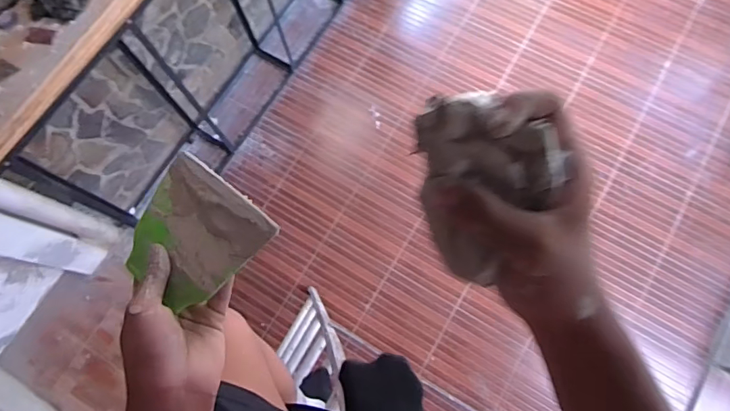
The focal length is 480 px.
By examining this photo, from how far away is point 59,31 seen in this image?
5.076 ft

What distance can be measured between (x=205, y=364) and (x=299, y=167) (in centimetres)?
237.6

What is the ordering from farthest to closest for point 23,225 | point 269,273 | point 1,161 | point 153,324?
1. point 269,273
2. point 23,225
3. point 1,161
4. point 153,324

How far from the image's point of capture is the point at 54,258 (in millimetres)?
2229

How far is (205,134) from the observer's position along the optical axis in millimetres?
2800

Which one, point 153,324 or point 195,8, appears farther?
point 195,8

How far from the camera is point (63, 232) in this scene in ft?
7.18

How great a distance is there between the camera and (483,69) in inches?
110.10

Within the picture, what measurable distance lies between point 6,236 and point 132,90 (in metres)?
0.84

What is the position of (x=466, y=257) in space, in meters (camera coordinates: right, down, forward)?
(0.051, 0.026, 0.236)

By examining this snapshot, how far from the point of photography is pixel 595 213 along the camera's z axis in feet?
8.69

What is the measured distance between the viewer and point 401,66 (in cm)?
285.5

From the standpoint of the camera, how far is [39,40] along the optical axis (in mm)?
1581

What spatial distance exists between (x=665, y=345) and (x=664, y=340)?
1.05 inches

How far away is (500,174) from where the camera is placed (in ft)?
0.76

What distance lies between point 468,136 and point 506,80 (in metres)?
2.66

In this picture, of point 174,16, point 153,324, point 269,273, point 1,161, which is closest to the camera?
point 153,324

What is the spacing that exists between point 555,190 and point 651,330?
2.68 metres

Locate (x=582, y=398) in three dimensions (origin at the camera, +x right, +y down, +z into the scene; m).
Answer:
(0.129, 0.115, 0.283)

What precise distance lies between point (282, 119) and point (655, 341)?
2.33 metres

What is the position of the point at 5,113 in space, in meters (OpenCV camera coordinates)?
(-1.105, -0.284, 1.462)

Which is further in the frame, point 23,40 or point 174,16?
point 174,16

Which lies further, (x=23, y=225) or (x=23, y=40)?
(x=23, y=225)
